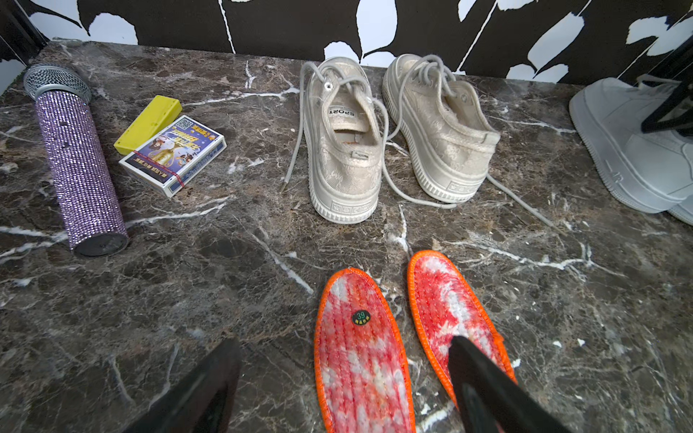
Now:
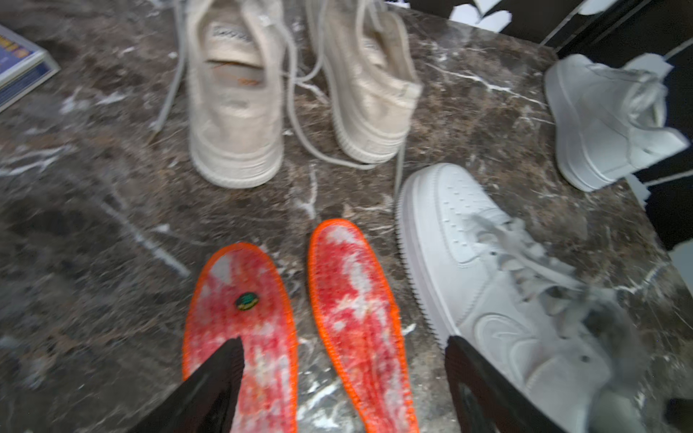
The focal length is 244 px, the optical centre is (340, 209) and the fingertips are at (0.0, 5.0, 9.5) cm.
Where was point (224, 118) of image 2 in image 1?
[350, 167]
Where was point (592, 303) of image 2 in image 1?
out of view
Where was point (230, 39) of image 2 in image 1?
[341, 115]
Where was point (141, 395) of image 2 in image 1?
[283, 390]
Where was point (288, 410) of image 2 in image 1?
[409, 424]
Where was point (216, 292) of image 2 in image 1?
[336, 308]
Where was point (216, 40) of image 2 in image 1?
[332, 116]
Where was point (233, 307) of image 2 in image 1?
[351, 322]
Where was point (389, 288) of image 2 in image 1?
[488, 318]
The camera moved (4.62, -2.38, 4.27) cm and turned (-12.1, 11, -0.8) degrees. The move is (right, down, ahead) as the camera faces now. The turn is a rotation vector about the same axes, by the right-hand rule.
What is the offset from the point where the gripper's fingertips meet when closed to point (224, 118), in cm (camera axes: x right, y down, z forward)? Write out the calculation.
Match in image 1: (350, 167)
Lens distortion: small
With the camera's turn undone = (350, 167) rotated by (12.1, -11, 0.8) degrees = (303, 110)
Parallax in x = 303 − 224 = 79 px
Pixels from centre = 303 − 340 = -37 px
Depth = (focal length × move right − pixels from centre × move ahead) ÷ parallax = (244 × 4.62 − (-37) × 4.27) ÷ 79 = (1127.28 − (-157.99)) ÷ 79 = 1285.27 ÷ 79 = 16.3 cm
Right of the camera ≈ -7.8 cm
Down from the camera ≈ -5.7 cm
Offset = (right, down, depth) − fingertips = (-7.8, -5.7, 16.3) − (0.0, 5.0, 9.5) = (-7.8, -10.7, 6.8) cm
Between the fingers? no
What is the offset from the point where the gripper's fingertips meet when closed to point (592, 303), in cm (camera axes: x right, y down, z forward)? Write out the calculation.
Match in image 1: out of view, so can't triangulate
Depth by eye ≈ 15.7 cm
Right of the camera ≈ 16.3 cm
Down from the camera ≈ 5.7 cm
Offset = (right, down, depth) − fingertips = (16.3, 5.7, 15.7) − (0.0, 5.0, 9.5) = (16.3, 0.7, 6.2) cm
Between the fingers? no
